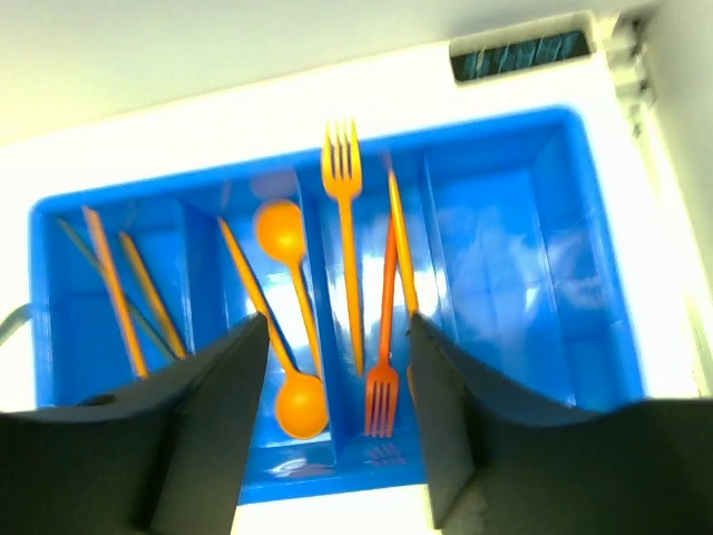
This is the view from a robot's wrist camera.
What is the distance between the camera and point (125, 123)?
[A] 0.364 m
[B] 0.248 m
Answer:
[A] 0.364 m
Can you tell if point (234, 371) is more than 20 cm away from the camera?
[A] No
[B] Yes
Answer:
[A] No
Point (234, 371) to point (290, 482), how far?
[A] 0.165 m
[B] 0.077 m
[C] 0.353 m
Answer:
[A] 0.165 m
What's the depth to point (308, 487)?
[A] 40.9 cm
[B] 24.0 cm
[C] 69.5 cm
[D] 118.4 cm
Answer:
[B] 24.0 cm
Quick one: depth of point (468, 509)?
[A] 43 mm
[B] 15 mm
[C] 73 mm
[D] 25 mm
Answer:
[C] 73 mm
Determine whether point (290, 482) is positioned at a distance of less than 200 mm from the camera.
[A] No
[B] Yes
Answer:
[A] No
